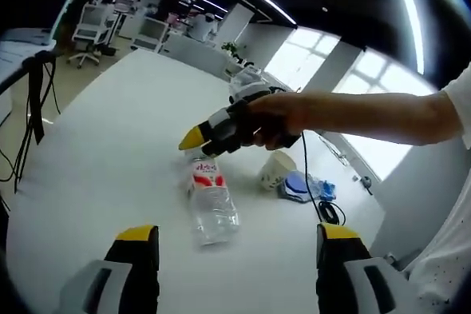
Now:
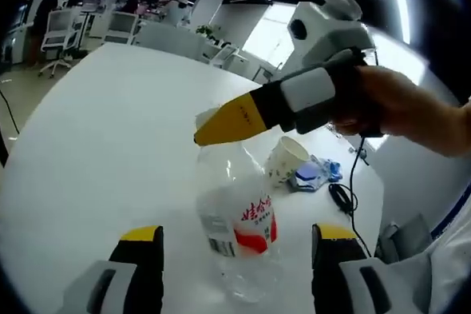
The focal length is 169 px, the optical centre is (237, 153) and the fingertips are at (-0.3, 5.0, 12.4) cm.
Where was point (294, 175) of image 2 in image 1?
[284, 183]
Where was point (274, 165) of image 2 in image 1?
[266, 171]
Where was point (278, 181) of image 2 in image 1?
[269, 186]
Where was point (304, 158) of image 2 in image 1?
[290, 169]
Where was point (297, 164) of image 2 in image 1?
[284, 173]
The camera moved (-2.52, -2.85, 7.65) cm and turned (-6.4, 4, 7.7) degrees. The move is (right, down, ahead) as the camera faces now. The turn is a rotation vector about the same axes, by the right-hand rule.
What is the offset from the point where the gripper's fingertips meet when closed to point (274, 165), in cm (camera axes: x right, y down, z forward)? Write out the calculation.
Same point in image 1: (266, 171)
Lens distortion: small
Without the rotation = (266, 171) rotated by (6.4, -4, -7.7) degrees = (255, 149)
Disparity in x = 255 − 274 = -19 px
Pixels from centre = 255 − 237 = 18 px
Depth = (focal length × move right − pixels from centre × move ahead) ÷ disparity = (169 × (-2.52) − 18 × 7.65) ÷ (-19) = (-425.88 − 137.7) ÷ (-19) = -563.58 ÷ (-19) = 29.7 cm
Right of the camera = (x − centre x) × depth ÷ focal length = (274 − 237) × 29.7 ÷ 169 = 6.5 cm
Down from the camera = (y − centre y) × depth ÷ focal length = (165 − 153) × 29.7 ÷ 169 = 2.1 cm
Offset = (right, down, depth) − fingertips = (6.5, 2.1, 29.7) − (-0.3, 5.0, 12.4) = (6.8, -2.9, 17.3) cm
Between the fingers? no
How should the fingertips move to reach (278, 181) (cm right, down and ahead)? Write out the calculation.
Same point in image 1: (269, 186)
Lens distortion: small
Without the rotation = (269, 186) rotated by (6.4, -4, -7.7) degrees = (259, 163)
Disparity in x = 259 − 278 = -19 px
Pixels from centre = 259 − 237 = 22 px
Depth = (focal length × move right − pixels from centre × move ahead) ÷ disparity = (169 × (-2.52) − 22 × 7.65) ÷ (-19) = (-425.88 − 168.3) ÷ (-19) = -594.18 ÷ (-19) = 31.3 cm
Right of the camera ≈ 7.8 cm
Down from the camera ≈ 5.5 cm
Offset = (right, down, depth) − fingertips = (7.8, 5.5, 31.3) − (-0.3, 5.0, 12.4) = (8.1, 0.5, 18.9) cm
Between the fingers? no
